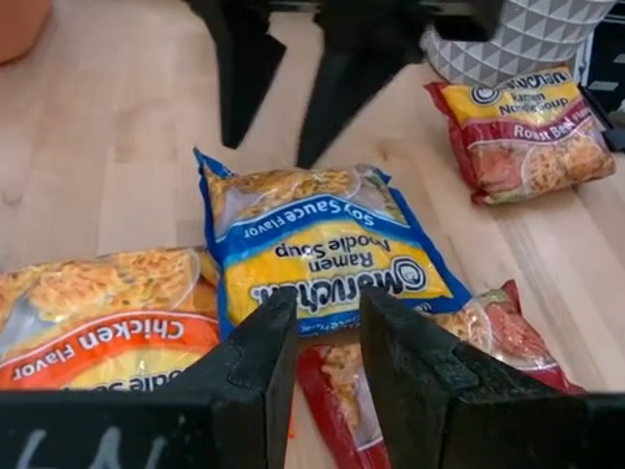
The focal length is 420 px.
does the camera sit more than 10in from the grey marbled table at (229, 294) The camera can't see the grey marbled table from here.
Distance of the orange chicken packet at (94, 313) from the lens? ~7.4in
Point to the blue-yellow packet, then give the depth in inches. (322, 248), 8.4in
